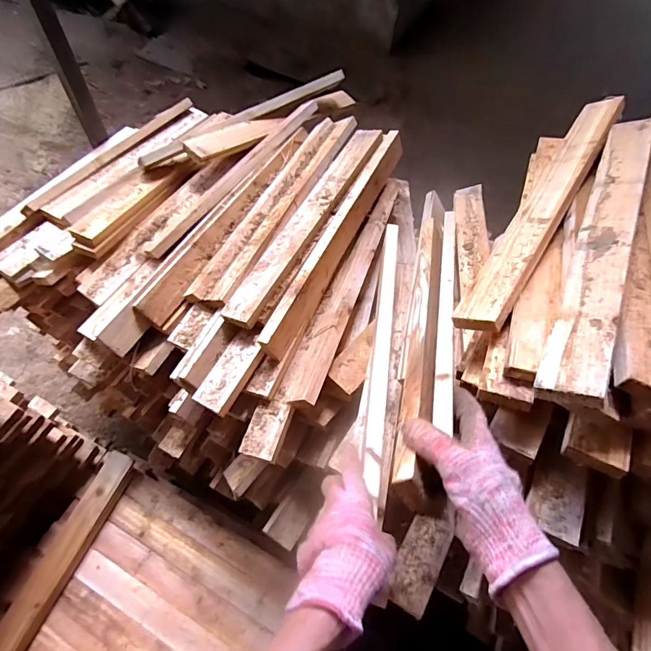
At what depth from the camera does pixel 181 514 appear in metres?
0.86

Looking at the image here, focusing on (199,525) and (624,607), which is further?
(199,525)

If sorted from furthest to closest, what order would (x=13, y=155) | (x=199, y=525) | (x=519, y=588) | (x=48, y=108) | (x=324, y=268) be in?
(x=48, y=108)
(x=13, y=155)
(x=199, y=525)
(x=324, y=268)
(x=519, y=588)

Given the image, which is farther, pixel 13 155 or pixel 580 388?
pixel 13 155

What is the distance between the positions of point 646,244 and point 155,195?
0.81 metres

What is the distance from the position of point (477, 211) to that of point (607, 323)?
1.515 feet

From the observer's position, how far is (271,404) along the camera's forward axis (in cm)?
60.9

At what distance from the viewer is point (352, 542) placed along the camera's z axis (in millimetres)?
369

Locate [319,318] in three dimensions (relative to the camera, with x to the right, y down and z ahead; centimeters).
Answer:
(-1.0, -1.2, 67.9)

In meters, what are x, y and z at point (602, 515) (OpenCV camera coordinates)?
(0.303, 0.208, 0.454)

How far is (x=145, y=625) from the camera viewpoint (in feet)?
2.51

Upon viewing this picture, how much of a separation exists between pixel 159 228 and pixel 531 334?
671 millimetres

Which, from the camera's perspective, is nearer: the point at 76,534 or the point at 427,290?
the point at 427,290

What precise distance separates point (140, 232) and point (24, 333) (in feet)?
2.94

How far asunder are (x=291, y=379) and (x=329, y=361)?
7.6cm

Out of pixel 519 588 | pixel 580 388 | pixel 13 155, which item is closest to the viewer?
pixel 519 588

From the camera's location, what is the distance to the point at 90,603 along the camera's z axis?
0.78m

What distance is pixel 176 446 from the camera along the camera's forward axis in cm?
75.8

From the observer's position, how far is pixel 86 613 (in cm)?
76.8

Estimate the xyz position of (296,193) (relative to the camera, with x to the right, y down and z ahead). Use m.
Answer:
(-0.054, -0.245, 0.767)

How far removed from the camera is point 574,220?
536 mm

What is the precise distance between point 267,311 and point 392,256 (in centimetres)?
21.3

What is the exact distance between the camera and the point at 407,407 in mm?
417
